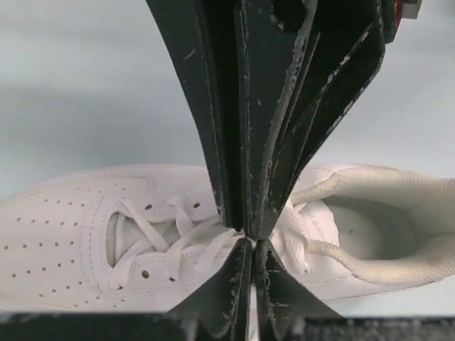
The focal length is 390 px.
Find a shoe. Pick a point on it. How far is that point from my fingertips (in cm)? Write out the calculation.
Where the fingertips would meet: pixel (253, 250), depth ≈ 14.9 cm
Shoe: pixel (365, 230), depth ≈ 27.0 cm
Ahead = object depth - fingertip depth = 27.0 - 14.9 = 12.1 cm
Right of the fingertips ≈ 7.7 cm
Down from the fingertips ≈ 0.1 cm
Total distance = sqrt(ahead^2 + right^2 + down^2) = sqrt(12.1^2 + 7.7^2 + 0.1^2) = 14.3 cm
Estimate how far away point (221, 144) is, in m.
0.120
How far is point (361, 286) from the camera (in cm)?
19.2
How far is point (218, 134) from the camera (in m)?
0.117
